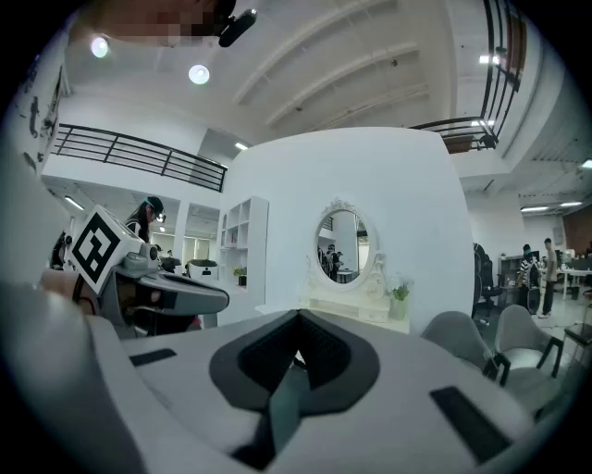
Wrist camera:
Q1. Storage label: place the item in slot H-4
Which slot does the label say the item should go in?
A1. Slot H-4

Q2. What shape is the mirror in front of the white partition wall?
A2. Oval

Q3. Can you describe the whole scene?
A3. A fisheye view from a gripper shows a bright, white indoor space with a high ceiling and railings along an upper level. A white partition wall stands in the middle with an ornate mirror, a shelf unit and a plant near it. Grey chairs are on the right, and people and equipment can be seen on both sides.

Q4. What depth does the camera see the plant seen at 400,295 at? Report lengths in cm. A rough figure will do.
A4. The camera is 69 centimetres from the plant seen at 400,295.

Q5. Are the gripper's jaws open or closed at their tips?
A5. Closed, or nearly so

